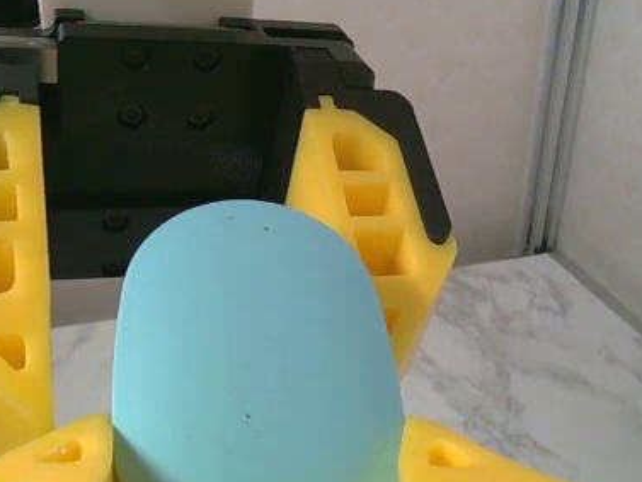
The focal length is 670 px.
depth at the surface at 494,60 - 79 cm.
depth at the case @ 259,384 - 9 cm.
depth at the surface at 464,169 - 85 cm.
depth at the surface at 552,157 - 84 cm.
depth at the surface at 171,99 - 15 cm.
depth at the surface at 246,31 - 16 cm.
